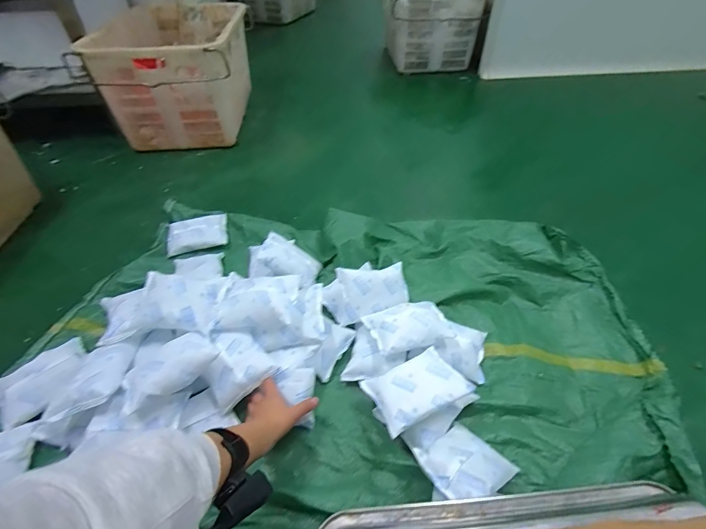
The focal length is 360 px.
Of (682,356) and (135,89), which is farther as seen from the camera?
(135,89)

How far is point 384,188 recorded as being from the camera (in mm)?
1255

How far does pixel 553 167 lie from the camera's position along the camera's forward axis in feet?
4.20

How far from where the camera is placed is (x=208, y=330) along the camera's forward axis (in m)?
0.63

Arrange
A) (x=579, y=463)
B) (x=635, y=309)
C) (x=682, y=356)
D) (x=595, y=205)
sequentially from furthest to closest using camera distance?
1. (x=595, y=205)
2. (x=635, y=309)
3. (x=682, y=356)
4. (x=579, y=463)

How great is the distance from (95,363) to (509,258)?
0.87 m

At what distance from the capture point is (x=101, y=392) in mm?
557

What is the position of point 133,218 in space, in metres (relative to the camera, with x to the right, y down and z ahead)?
(-0.647, -0.136, 1.068)

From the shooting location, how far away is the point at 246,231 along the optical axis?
97.2 centimetres

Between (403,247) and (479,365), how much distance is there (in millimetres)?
334

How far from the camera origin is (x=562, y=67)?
5.910 ft

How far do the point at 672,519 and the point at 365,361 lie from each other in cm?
44.7

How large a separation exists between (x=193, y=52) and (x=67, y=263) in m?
0.72

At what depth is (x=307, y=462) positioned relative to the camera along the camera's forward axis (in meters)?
0.61

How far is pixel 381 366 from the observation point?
26.37 inches

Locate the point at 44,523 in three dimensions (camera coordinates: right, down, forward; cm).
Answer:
(-18.0, 15.1, 21.2)

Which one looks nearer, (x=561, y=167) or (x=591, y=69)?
(x=561, y=167)

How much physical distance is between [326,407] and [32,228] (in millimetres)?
1014

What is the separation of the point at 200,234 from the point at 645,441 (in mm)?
1012

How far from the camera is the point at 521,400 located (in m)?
0.66

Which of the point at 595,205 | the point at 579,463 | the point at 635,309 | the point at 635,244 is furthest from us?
the point at 595,205

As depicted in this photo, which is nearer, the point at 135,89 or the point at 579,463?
the point at 579,463

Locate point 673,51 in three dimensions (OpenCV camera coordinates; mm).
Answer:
(1469, -977, 1662)
